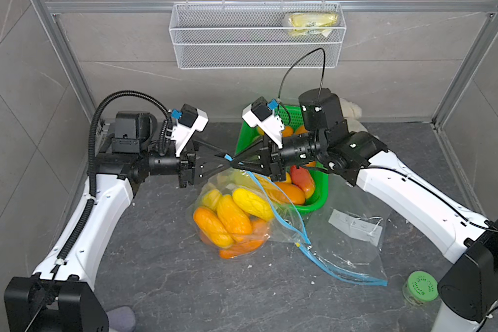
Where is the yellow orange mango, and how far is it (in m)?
(209, 223), 0.835 m
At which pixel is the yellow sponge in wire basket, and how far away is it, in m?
(300, 23), 0.869 m
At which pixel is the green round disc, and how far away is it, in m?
(426, 285), 0.832 m
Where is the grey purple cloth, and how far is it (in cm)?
(123, 318), 80.4 cm
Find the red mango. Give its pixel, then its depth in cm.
(301, 178), 102.2 cm
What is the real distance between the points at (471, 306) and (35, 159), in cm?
98.4
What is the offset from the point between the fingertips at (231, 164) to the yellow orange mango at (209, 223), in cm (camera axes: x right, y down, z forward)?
-5.9, 14.2, 13.8
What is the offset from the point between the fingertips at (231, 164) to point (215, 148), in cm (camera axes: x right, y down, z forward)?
-3.5, -3.0, 3.1
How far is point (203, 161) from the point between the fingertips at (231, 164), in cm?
6.0
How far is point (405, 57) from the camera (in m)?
1.08
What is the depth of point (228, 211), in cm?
83.7
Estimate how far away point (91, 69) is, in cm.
111.6
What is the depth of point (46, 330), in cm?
44.2
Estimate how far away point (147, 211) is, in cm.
100.9
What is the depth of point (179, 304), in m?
0.85
